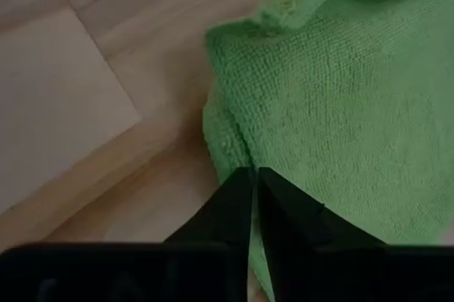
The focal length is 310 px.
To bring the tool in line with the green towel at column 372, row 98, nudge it right.
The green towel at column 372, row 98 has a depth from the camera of 0.16 m.
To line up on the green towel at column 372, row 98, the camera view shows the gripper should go up.
